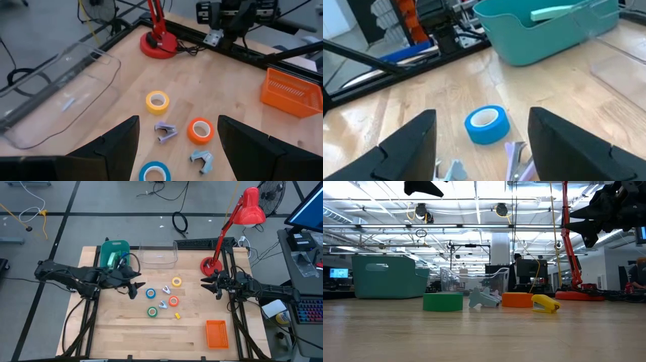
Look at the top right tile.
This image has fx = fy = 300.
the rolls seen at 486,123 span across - 0.06 meters.
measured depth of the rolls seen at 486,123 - 0.46 meters.
